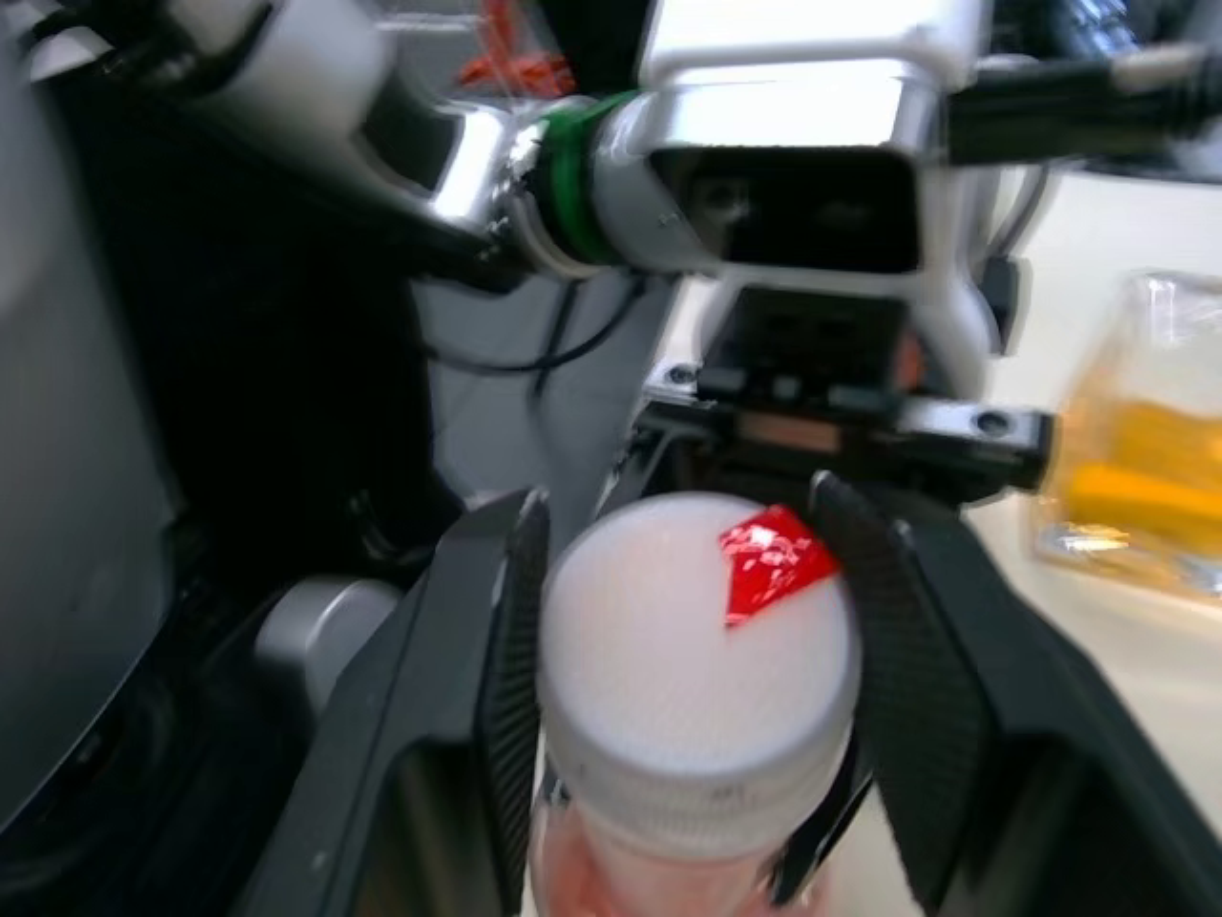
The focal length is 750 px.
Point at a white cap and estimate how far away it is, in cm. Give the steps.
Position in the image: (697, 734)
Edge pixels: (698, 493), (698, 856)
Apparent span = 856 - 493 = 363 px
True span ≈ 4.0 cm
Depth = focal length * true span / apparent span = 750 * 4.0 / 363 = 8.3 cm
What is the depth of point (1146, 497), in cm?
28.6
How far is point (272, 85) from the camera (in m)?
0.234
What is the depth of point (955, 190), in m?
0.113
